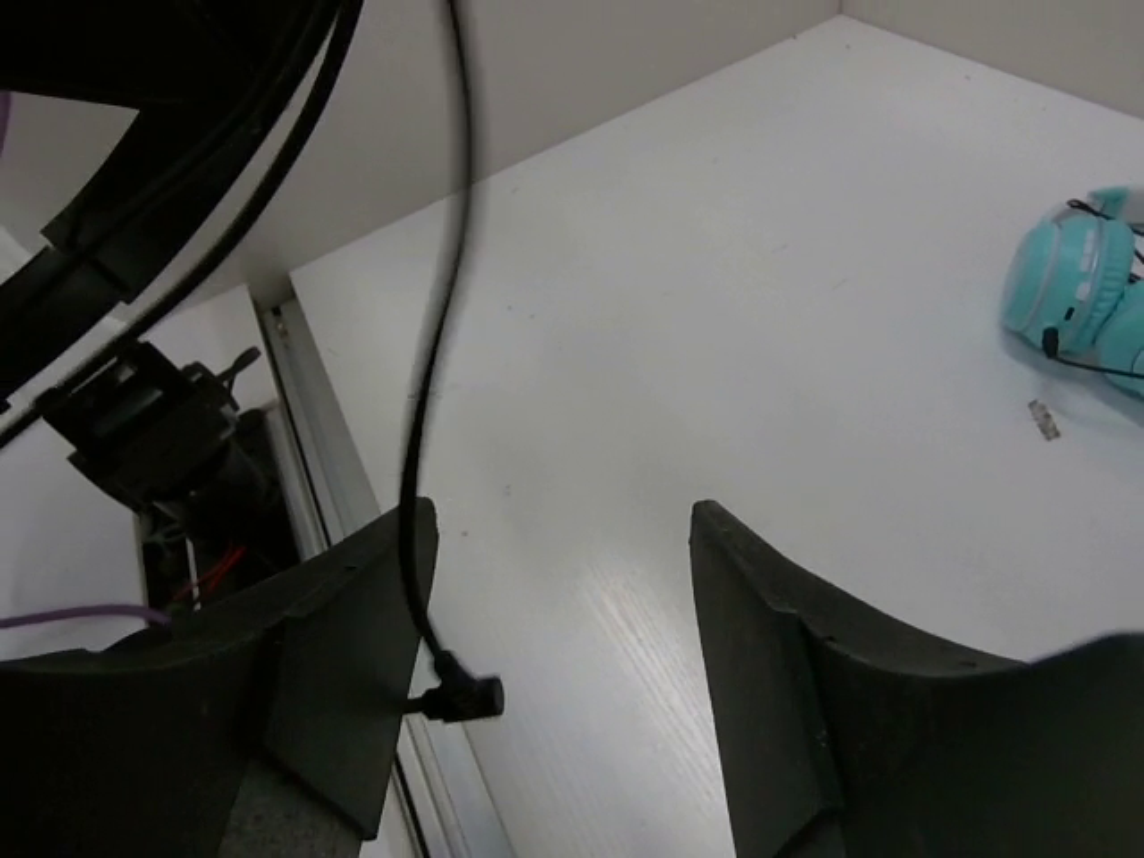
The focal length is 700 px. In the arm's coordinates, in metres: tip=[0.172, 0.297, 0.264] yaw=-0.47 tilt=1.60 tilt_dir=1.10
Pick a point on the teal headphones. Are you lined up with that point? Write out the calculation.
Teal headphones: at (1075, 299)
Spot straight below the gripper: (693, 806)
Gap right in the picture ≈ 0.248 m
Gap up in the picture ≈ 0.237 m
Picture right, in the arm's axes = (cos(yaw), sin(yaw)) = (cos(-0.47), sin(-0.47)) = (0.892, -0.453)
Picture up, in the arm's axes = (-sin(yaw), cos(yaw)) = (0.453, 0.892)
Move = gap right × picture right + gap up × picture up = 0.248 × (0.892, -0.453) + 0.237 × (0.453, 0.892) = (0.329, 0.099) m
Target = tip + move = (0.172, 0.297) + (0.329, 0.099) = (0.501, 0.396) m
Length of the move = √(0.329² + 0.099²) = 0.344 m
Lined up (within 0.02 m)? 0.344 ≥ 0.02, so no
